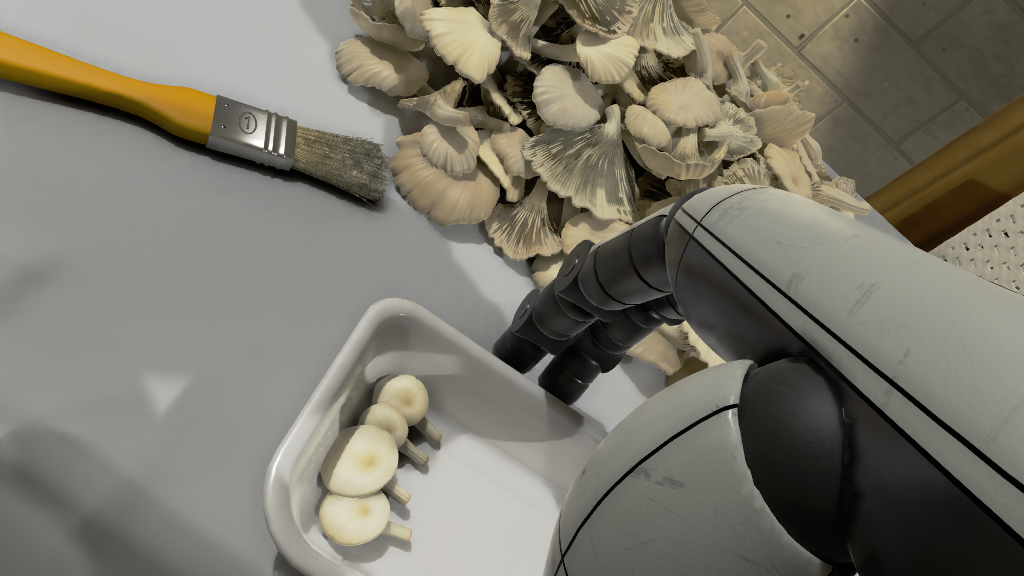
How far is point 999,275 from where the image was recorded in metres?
0.603

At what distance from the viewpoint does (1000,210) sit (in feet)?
2.073

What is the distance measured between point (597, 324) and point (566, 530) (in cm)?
15.1

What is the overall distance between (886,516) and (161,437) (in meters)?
0.200

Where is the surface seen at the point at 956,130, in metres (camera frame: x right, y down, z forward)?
(1.378, -0.488, 2.003)

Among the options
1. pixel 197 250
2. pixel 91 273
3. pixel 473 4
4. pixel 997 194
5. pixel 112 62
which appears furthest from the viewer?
pixel 997 194

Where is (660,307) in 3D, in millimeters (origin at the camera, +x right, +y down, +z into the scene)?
(54, 7, 235)

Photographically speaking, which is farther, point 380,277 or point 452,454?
point 380,277

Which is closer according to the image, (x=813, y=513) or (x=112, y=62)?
(x=813, y=513)

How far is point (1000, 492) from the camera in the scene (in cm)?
7.0

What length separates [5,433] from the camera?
0.183m

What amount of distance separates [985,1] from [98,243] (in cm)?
227.2

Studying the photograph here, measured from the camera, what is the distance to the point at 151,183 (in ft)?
0.817

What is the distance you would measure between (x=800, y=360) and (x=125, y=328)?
20.9 cm

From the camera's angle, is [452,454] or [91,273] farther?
[452,454]

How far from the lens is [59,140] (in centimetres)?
23.8

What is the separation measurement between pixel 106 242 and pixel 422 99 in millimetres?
160

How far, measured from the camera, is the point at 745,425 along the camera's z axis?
0.323 feet

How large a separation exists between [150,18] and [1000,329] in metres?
0.332

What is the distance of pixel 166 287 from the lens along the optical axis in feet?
0.758

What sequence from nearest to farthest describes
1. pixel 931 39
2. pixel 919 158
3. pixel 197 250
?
pixel 197 250
pixel 931 39
pixel 919 158

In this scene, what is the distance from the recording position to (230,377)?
226mm

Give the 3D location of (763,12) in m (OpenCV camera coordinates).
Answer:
(0.778, -0.852, 1.999)
